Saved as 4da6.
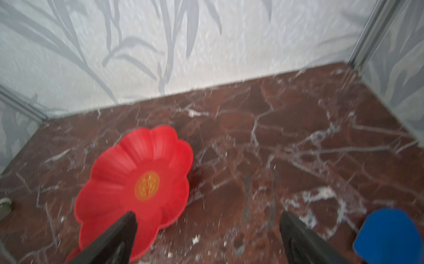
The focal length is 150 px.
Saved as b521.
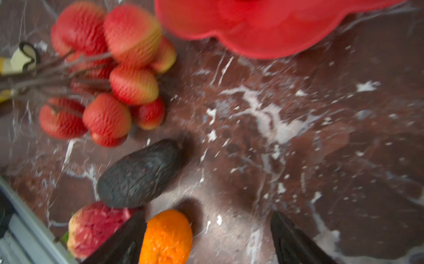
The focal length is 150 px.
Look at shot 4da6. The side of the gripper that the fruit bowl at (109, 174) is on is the left.
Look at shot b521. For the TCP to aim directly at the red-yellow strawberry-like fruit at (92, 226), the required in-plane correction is 112 mm to the left and 57 mm down.
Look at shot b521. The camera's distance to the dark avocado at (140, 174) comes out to 133 mm.
